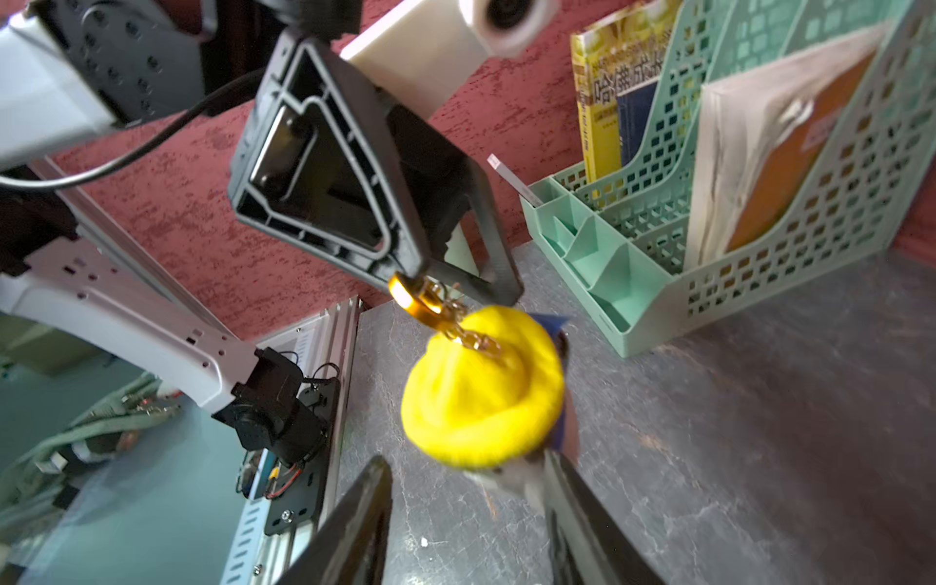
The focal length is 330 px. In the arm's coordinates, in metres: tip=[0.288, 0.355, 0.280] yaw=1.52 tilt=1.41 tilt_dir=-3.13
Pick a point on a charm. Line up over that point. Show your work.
Charm: at (481, 396)
Going straight down, the gripper lands at: (464, 473)
Error right in the picture ≈ 0.009 m
Error up in the picture ≈ 0.016 m
Picture right, in the arm's axes = (cos(yaw), sin(yaw)) = (cos(1.52), sin(1.52)) = (0.051, 0.999)
Picture up, in the arm's axes = (-sin(yaw), cos(yaw)) = (-0.999, 0.051)
Move = error right × picture right + error up × picture up = 0.009 × (0.051, 0.999) + 0.016 × (-0.999, 0.051) = (-0.016, 0.010) m
New position = tip + move = (0.288, 0.355) + (-0.016, 0.010) = (0.272, 0.365) m
Length of the move = √((-0.016)² + 0.010²) = 0.019 m
Lined up already (within 0.02 m)? 0.019 < 0.02, so yes
